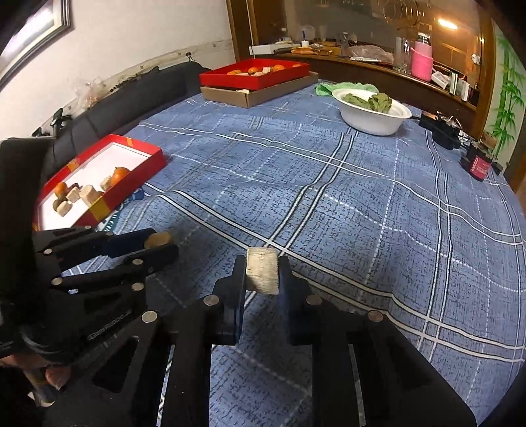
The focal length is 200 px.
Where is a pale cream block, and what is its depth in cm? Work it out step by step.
Location: (262, 275)
Endpoints: (246, 271), (277, 270)
Apparent size = sqrt((277 - 246)**2 + (271 - 270)**2) = 31 px
True size ~ 1.7 cm
Distance from the camera = focal length * true size / apparent size = 200 * 1.7 / 31 = 11.0 cm
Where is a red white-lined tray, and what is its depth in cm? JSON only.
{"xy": [138, 146], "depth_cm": 31.2}
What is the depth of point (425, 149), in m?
0.25
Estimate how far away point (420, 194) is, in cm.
18.7
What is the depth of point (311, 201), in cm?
19.3
